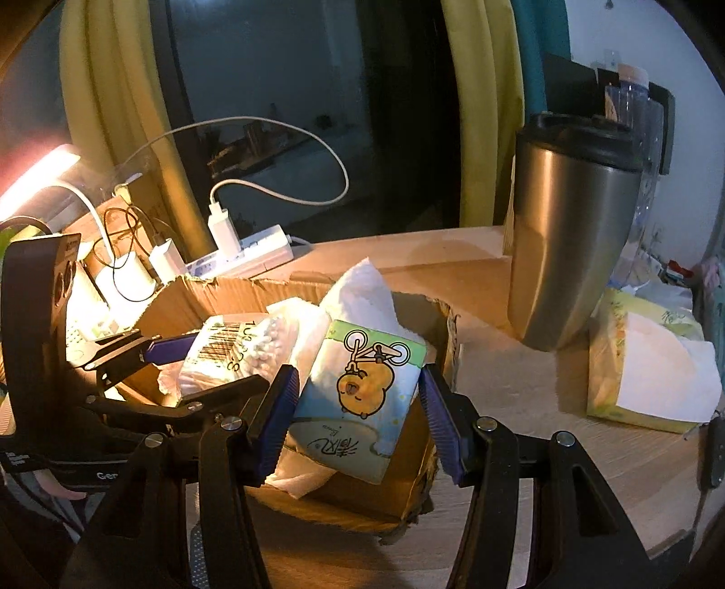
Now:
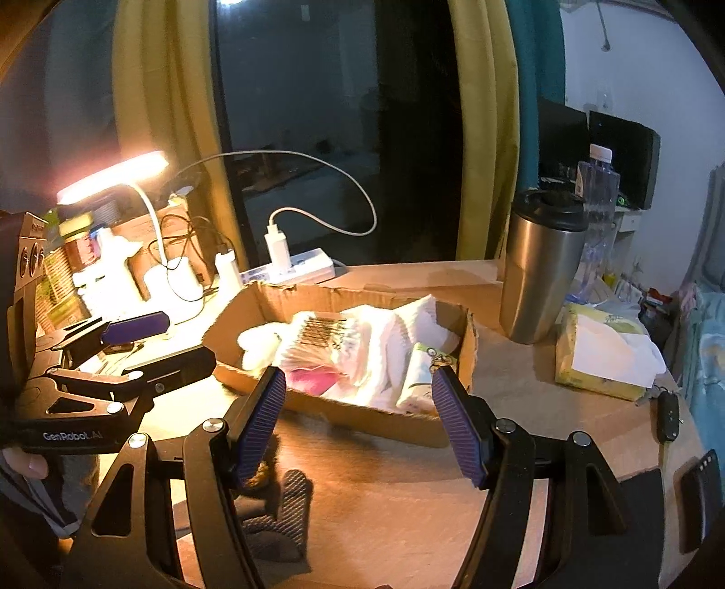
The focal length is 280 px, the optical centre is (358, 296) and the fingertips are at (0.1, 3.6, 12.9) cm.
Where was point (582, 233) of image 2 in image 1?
[635, 176]
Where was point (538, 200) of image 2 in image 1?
[560, 123]
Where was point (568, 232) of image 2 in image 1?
[613, 170]
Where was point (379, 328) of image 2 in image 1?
[305, 333]
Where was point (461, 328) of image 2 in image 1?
[441, 336]
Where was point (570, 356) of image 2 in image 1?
[616, 383]
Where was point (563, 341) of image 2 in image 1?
[602, 351]
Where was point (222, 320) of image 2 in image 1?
[143, 327]
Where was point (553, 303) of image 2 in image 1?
[590, 290]
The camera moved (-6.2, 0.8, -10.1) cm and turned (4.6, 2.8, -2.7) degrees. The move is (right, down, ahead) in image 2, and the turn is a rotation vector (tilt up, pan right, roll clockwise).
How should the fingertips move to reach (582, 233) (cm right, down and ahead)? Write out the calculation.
Same point in image 1: (635, 176)
Lens distortion: too large to triangulate
Estimated depth: about 19.3 cm
Right of the camera: about 21.0 cm
Down from the camera: about -5.9 cm
From the fingertips = (right, down, depth) - fingertips = (21.0, -5.9, 19.3) - (0.1, 3.6, 12.9) = (20.9, -9.5, 6.4) cm
If I closed now, would that point be between the fingertips? no
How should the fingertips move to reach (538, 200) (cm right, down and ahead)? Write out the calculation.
Same point in image 1: (560, 123)
Lens distortion: too large to triangulate
Estimated depth: about 22.5 cm
Right of the camera: about 18.1 cm
Down from the camera: about -9.7 cm
From the fingertips = (right, down, depth) - fingertips = (18.1, -9.7, 22.5) - (0.1, 3.6, 12.9) = (18.0, -13.3, 9.6) cm
If I closed now, would that point be between the fingertips? no
